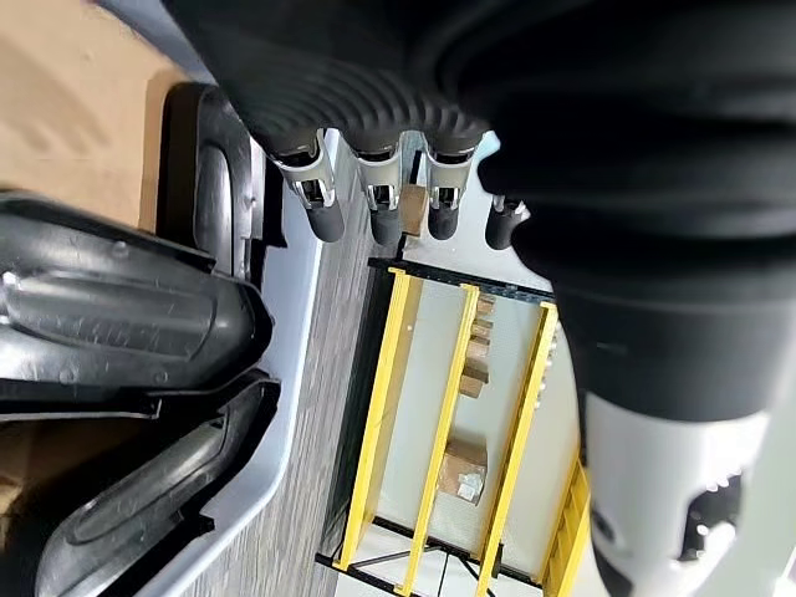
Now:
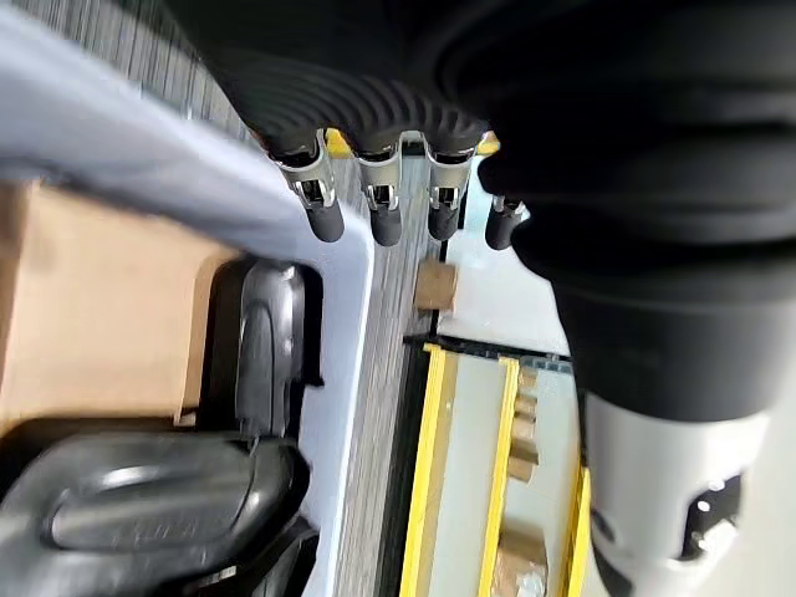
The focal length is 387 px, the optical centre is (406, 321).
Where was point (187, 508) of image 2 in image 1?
[146, 323]
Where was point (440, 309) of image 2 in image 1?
[408, 233]
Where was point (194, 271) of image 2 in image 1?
[145, 83]
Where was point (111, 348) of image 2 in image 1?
[58, 140]
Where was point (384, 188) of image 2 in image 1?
on the gripper
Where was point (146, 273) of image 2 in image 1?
[94, 66]
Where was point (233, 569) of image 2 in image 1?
[196, 392]
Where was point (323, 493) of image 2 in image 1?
[285, 348]
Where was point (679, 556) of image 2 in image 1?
on the gripper
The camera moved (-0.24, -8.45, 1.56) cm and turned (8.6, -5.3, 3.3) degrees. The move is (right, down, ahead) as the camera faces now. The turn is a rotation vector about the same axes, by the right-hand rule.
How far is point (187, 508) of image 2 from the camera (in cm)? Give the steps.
Same point in image 1: (146, 323)
Lens distortion: small
Corrected for the turn = (146, 323) rotated by (-8.6, 5.3, -3.3) degrees = (194, 393)
Parallax in y = 393 − 508 = -115 px
Pixels from centre = 393 − 321 = 72 px
Depth = (focal length × move down − pixels from centre × move ahead) ÷ parallax = (387 × (-8.45) − 72 × 1.56) ÷ (-115) = (-3270.15 − 112.32) ÷ (-115) = -3382.47 ÷ (-115) = 29.4 cm
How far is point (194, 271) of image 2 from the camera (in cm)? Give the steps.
Same point in image 1: (145, 83)
Lens distortion: small
Corrected for the turn = (145, 83) rotated by (-8.6, 5.3, -3.3) degrees = (200, 179)
Parallax in y = 179 − 271 = -92 px
Pixels from centre = 179 − 321 = -142 px
Depth = (focal length × move down − pixels from centre × move ahead) ÷ parallax = (387 × (-8.45) − (-142) × 1.56) ÷ (-92) = (-3270.15 − (-221.52)) ÷ (-92) = -3048.63 ÷ (-92) = 33.1 cm
